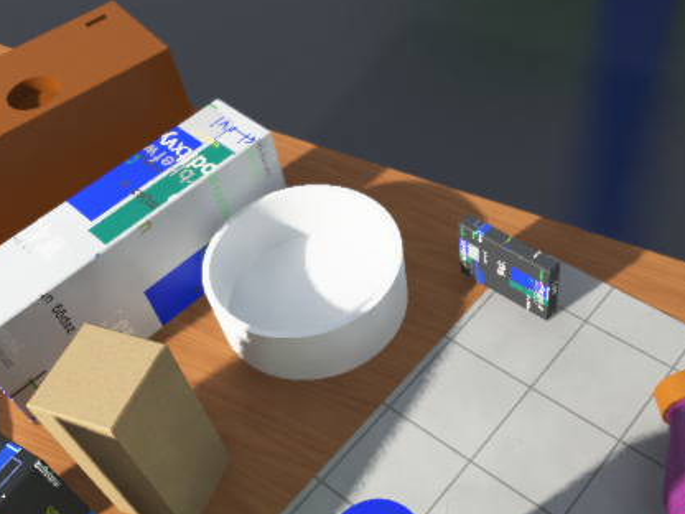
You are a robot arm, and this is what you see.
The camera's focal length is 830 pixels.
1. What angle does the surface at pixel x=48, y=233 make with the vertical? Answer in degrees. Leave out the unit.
90
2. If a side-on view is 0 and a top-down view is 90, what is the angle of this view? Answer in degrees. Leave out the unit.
48
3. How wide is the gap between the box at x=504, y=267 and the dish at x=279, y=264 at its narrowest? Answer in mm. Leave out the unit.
32
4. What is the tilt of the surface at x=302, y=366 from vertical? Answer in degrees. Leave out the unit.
1
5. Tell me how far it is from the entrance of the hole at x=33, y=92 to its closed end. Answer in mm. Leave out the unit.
10
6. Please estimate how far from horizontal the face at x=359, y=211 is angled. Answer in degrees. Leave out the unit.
89
